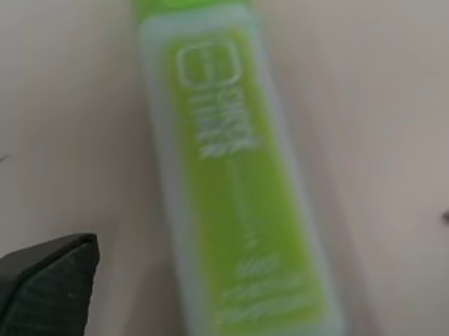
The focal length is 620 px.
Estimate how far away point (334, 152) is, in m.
0.12
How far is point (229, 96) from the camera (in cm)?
10.9
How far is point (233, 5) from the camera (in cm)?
11.9
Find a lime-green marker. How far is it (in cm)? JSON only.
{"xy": [262, 308], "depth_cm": 9.1}
